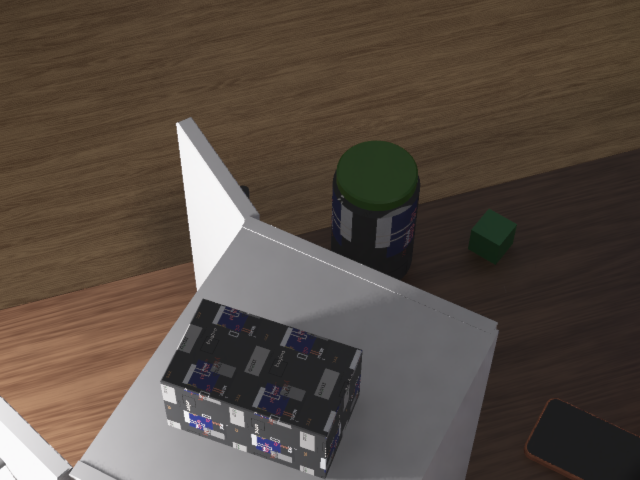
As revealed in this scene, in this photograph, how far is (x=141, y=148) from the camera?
8.691ft

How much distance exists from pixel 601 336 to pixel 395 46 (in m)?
1.62

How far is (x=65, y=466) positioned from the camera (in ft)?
2.95

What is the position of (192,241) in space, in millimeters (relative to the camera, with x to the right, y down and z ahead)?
(-120, 1, 1218)

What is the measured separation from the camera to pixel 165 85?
2752mm

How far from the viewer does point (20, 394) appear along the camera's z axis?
1.25 meters

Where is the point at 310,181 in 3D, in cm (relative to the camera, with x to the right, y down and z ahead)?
(-1.9, -11.8, 260.2)

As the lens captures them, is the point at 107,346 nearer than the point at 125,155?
Yes

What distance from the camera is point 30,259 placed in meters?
2.48

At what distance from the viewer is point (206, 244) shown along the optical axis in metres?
1.17

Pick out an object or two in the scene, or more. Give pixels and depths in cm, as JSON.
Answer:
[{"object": "block", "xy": [492, 236], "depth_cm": 132.3}]

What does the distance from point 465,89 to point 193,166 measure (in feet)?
5.67

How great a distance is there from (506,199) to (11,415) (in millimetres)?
656

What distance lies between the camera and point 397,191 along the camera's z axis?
3.983 ft

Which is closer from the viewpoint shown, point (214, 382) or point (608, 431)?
point (214, 382)

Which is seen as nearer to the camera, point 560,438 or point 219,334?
point 219,334

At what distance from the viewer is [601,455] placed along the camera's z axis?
3.960ft

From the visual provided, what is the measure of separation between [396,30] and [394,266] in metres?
1.64
